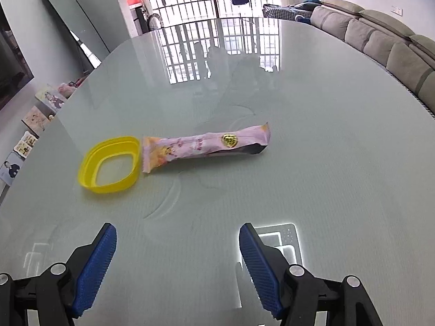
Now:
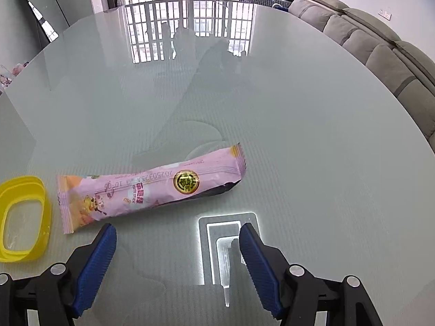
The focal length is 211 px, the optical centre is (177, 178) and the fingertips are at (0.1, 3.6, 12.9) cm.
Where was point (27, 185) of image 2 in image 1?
[122, 144]
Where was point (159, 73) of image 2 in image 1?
[196, 93]
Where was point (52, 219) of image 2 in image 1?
[140, 162]
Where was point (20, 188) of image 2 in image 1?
[114, 146]
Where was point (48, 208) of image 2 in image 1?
[139, 156]
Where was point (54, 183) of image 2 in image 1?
[141, 141]
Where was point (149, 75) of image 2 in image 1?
[187, 95]
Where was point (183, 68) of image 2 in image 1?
[219, 87]
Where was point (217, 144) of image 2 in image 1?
[250, 117]
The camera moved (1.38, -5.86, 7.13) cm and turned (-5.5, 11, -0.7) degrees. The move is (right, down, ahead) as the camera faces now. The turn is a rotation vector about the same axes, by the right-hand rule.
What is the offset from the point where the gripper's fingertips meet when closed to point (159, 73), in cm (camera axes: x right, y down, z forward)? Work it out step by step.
Same point in image 1: (196, 93)
Lens distortion: too large to triangulate
Estimated depth ≈ 24.4 cm
Right of the camera ≈ -2.3 cm
Down from the camera ≈ -13.4 cm
Offset = (right, down, depth) − fingertips = (-2.3, -13.4, 24.4) − (0.1, 3.6, 12.9) = (-2.4, -17.0, 11.5) cm
Between the fingers? no
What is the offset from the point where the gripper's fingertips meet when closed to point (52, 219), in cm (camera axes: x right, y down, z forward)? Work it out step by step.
Same point in image 1: (140, 162)
Lens distortion: too large to triangulate
Estimated depth ≈ 14.0 cm
Right of the camera ≈ -9.6 cm
Down from the camera ≈ 3.2 cm
Offset = (right, down, depth) − fingertips = (-9.6, 3.2, 14.0) − (0.1, 3.6, 12.9) = (-9.7, -0.4, 1.1) cm
Between the fingers? no
